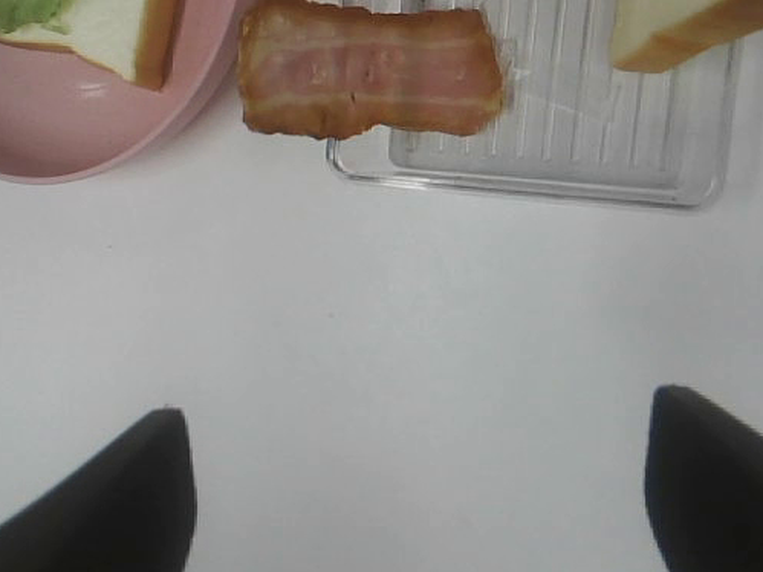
1. distance gripper fingertips→the bacon strip at (329, 71)? A rough figure will do. Answer in a sentence.
The bacon strip at (329, 71) lies roughly 17cm from the fingertips.
